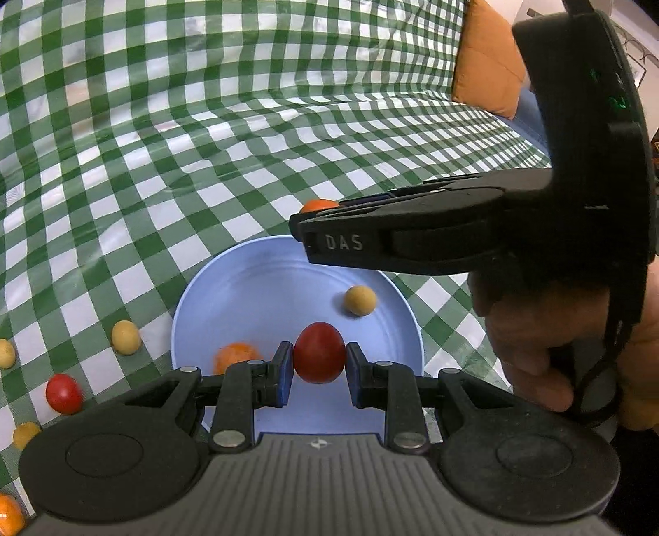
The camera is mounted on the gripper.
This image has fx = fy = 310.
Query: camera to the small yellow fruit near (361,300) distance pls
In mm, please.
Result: 258
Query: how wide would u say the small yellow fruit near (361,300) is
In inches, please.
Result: 1.1
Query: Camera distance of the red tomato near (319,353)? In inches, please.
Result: 5.4
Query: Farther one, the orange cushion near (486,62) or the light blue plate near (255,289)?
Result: orange cushion
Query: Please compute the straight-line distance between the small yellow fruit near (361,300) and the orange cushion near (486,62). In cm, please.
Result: 105.5
